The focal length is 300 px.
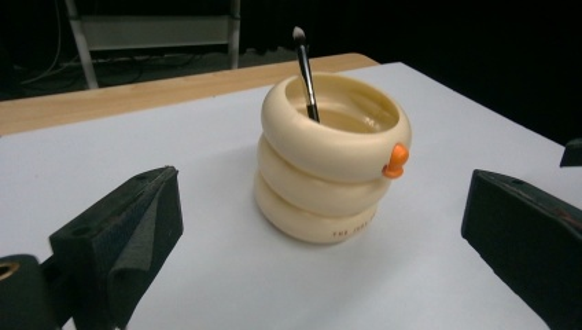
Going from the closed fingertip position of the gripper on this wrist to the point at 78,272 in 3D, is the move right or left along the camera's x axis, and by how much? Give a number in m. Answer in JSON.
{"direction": "left", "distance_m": 0.051}

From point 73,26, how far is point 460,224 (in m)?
1.578

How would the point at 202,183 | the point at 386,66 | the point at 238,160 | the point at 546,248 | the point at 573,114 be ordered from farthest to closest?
the point at 573,114, the point at 386,66, the point at 238,160, the point at 202,183, the point at 546,248

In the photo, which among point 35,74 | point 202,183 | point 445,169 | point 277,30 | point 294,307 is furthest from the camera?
point 277,30

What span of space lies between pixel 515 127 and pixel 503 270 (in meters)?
0.472

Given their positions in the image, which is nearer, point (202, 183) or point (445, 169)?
point (202, 183)

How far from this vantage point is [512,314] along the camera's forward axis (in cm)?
21.1

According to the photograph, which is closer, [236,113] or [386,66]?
[236,113]

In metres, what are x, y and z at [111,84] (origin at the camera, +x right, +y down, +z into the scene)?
(-0.978, -0.439, 1.622)

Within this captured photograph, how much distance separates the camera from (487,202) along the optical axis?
83mm

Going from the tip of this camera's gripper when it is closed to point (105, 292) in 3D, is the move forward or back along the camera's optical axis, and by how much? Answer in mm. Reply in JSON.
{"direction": "back", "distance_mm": 54}

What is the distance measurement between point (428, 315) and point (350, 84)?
17.4 centimetres

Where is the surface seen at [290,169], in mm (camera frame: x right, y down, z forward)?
(0, 3, 190)

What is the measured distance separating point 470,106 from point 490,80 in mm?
691

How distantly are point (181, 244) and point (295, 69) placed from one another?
38.3cm

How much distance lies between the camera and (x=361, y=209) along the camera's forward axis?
203mm

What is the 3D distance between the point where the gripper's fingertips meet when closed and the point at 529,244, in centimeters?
6.4

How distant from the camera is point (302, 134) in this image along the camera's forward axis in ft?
0.561

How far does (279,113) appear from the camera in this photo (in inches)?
7.04

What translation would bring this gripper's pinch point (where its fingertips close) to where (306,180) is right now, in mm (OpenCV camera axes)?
(0, 4, 74)

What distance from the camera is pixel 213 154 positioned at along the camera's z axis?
28.6cm

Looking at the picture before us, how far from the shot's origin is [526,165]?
0.366m

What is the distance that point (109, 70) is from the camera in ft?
5.668

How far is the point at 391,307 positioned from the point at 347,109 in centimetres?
15.0

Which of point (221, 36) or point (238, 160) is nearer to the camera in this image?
point (238, 160)

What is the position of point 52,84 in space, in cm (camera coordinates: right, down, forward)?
(-122.6, -41.3, 152.5)

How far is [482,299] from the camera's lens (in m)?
0.216
